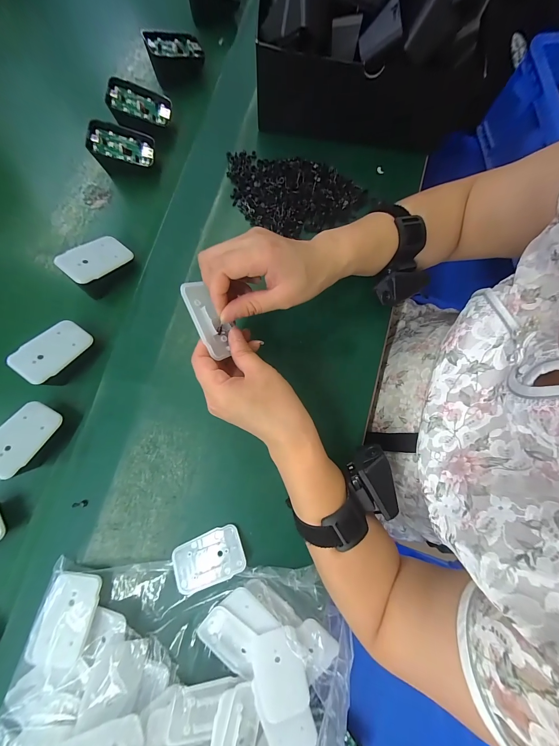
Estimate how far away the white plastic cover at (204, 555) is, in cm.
27.8
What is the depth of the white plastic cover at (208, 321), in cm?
23.9
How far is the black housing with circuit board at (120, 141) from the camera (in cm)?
33.4
